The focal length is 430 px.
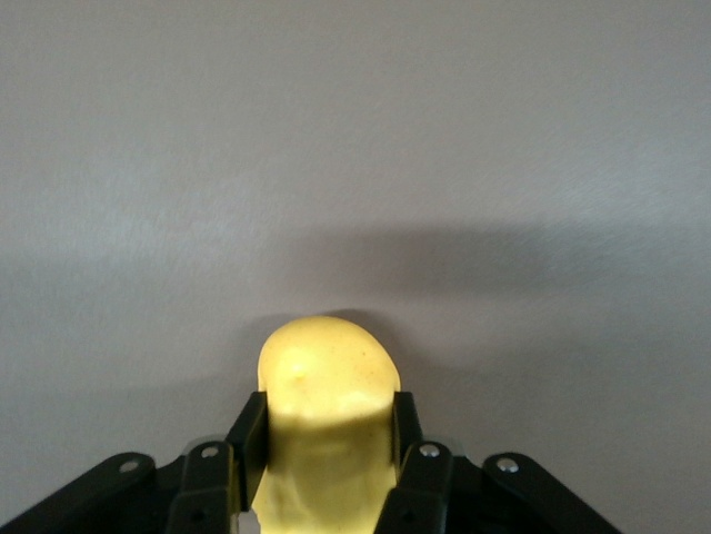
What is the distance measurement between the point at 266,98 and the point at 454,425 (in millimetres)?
163

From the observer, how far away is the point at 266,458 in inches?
5.83

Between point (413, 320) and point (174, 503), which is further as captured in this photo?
point (413, 320)

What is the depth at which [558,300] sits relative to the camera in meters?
0.187

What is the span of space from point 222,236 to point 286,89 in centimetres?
6.8

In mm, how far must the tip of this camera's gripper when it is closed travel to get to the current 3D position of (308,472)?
21

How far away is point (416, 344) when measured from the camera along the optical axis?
18.7 centimetres

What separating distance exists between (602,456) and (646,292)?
0.076m

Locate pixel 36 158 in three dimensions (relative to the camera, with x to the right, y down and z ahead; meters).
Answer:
(-0.137, -0.048, 0.182)

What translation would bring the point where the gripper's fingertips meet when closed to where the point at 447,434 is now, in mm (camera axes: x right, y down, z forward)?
(49, 10, 25)

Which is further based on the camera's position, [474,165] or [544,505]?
[474,165]

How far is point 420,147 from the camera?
0.183 meters

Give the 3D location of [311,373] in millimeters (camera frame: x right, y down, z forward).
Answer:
(-17, 36, 153)

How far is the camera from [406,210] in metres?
0.184

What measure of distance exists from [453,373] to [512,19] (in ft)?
0.502

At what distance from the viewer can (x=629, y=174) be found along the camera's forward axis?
0.184 meters

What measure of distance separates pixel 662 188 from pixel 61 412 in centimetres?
28.0

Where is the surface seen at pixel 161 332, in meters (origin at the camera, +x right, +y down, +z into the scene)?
(-0.085, 0.026, 0.186)

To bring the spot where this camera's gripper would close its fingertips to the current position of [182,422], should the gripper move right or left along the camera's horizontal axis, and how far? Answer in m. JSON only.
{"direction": "left", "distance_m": 0.067}

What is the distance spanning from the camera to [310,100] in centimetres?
18.1

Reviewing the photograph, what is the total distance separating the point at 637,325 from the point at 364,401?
128 mm

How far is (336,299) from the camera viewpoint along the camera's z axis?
0.186 meters

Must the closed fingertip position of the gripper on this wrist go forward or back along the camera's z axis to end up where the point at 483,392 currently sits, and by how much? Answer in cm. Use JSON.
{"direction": "forward", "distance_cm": 2.4}

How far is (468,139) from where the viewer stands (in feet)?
0.600

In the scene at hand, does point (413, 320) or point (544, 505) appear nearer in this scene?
point (544, 505)
